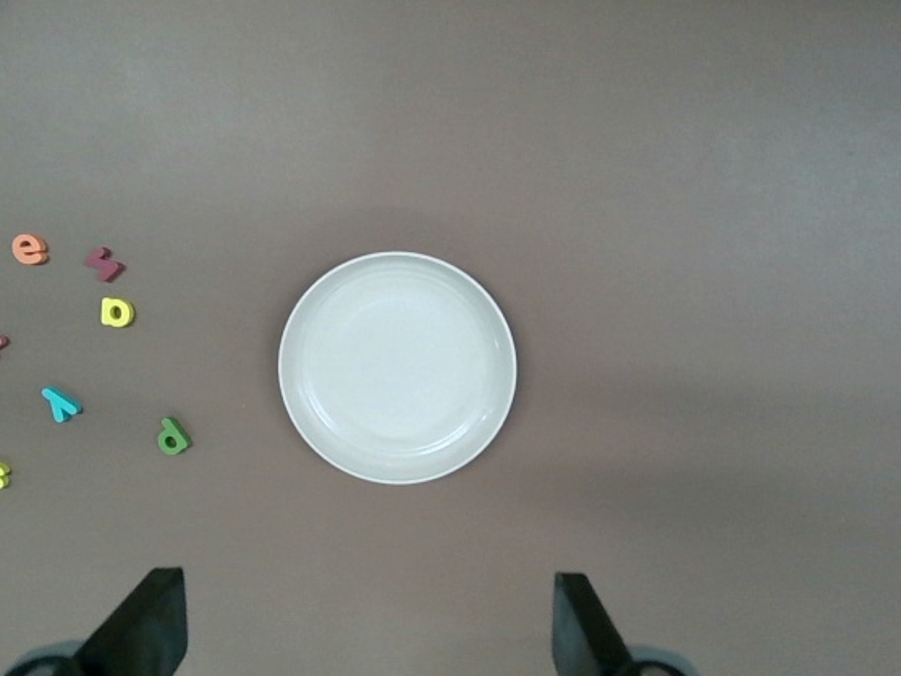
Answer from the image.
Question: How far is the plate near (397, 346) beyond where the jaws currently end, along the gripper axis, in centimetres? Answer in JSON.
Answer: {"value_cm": 38.0}

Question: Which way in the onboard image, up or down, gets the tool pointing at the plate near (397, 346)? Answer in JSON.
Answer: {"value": "up"}

